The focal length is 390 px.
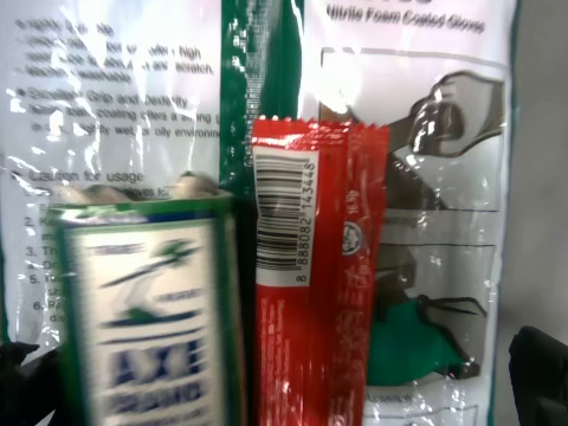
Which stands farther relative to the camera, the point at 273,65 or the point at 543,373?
the point at 273,65

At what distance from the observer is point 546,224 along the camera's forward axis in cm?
11.6

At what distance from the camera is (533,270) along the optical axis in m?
0.117

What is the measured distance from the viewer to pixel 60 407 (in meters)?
0.078

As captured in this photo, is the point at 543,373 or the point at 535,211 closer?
the point at 543,373

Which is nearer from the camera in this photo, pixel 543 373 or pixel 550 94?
pixel 543 373

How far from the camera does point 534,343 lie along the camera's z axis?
0.077 m

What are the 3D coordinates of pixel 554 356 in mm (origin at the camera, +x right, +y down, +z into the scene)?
(54, 29, 71)

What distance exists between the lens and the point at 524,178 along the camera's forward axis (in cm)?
11.4

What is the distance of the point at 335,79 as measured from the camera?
95mm

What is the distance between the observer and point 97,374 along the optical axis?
0.072 meters

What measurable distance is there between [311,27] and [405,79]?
2.7cm

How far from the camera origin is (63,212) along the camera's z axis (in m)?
0.072

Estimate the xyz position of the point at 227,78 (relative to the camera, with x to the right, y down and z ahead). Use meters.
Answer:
(-0.014, -0.033, 0.096)

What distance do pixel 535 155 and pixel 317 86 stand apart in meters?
0.074

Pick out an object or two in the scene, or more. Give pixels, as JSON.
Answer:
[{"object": "clear glove bag", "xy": [113, 107]}, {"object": "red packet", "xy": [316, 260]}, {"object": "green-and-white box", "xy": [143, 314]}]

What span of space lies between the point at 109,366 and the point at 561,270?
0.130 meters
